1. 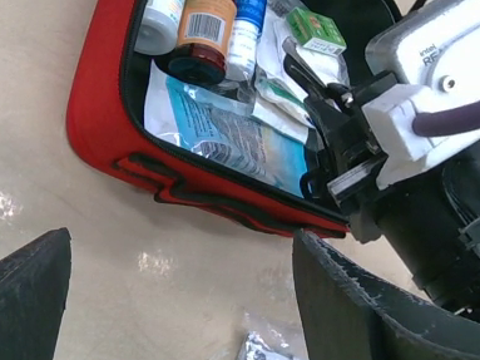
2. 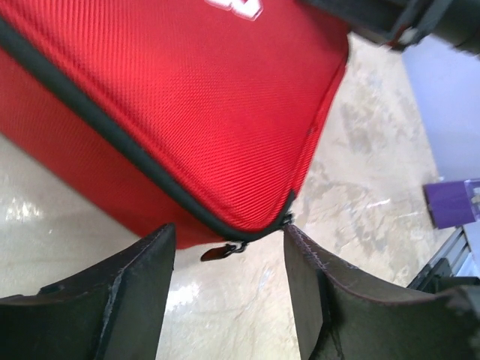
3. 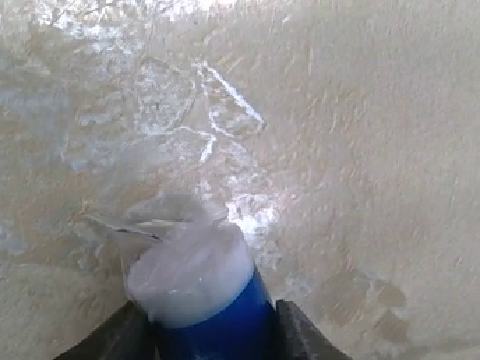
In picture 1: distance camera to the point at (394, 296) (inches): 4
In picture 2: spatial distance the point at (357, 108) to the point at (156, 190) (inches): 17
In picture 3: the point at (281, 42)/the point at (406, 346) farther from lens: point at (406, 346)
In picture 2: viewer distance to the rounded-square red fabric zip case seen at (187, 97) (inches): 5
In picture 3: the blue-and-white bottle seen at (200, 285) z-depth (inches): 5
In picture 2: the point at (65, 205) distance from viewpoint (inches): 7
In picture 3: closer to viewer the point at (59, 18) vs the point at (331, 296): point at (59, 18)
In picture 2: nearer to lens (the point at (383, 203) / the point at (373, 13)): point at (373, 13)
